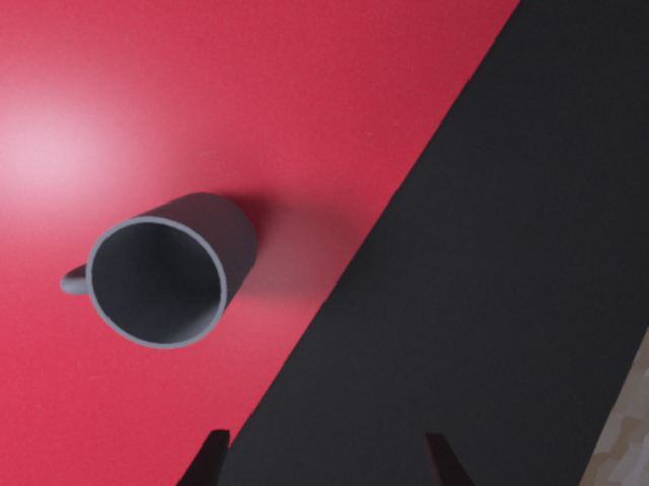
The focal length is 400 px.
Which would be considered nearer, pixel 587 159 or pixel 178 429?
pixel 587 159

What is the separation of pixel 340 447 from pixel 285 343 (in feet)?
0.363

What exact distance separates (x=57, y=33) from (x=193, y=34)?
3.61 inches

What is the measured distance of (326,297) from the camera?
1.019 ft

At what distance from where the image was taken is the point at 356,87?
0.882 ft

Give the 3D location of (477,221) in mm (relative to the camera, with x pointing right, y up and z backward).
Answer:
(111, 16, -292)

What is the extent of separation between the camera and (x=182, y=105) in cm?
27.6

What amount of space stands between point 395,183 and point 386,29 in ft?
0.327

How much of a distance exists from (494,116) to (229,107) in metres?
0.181

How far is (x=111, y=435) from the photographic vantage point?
355 millimetres

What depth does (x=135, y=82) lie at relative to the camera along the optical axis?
0.274 m

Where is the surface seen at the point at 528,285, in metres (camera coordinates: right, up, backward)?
(0.155, -0.032, -0.303)

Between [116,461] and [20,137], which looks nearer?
[20,137]

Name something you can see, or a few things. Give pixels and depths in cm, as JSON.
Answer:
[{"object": "mug", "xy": [168, 269], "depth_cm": 30.5}]

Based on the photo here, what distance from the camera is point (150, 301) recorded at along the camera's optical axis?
26.7cm

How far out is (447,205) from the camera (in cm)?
28.9

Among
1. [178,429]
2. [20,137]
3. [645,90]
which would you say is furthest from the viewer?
[178,429]

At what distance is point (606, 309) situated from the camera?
1.004ft
